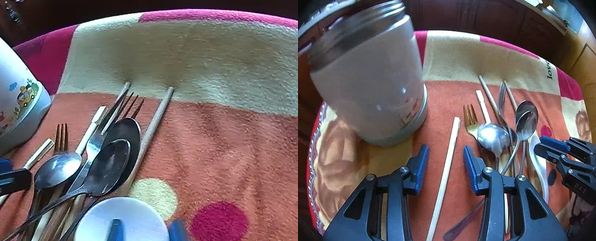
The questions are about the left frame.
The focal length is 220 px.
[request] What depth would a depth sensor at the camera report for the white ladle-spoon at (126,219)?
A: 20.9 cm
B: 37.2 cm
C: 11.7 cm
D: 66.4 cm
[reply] C: 11.7 cm
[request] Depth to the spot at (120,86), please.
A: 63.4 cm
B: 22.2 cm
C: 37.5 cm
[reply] B: 22.2 cm
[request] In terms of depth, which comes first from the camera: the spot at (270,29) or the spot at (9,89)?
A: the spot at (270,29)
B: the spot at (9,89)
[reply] A: the spot at (270,29)
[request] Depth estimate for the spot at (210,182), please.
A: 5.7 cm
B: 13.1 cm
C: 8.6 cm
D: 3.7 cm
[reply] B: 13.1 cm
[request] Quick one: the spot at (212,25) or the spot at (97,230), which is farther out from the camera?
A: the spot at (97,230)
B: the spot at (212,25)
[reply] B: the spot at (212,25)
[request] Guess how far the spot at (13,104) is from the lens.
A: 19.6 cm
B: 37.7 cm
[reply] A: 19.6 cm
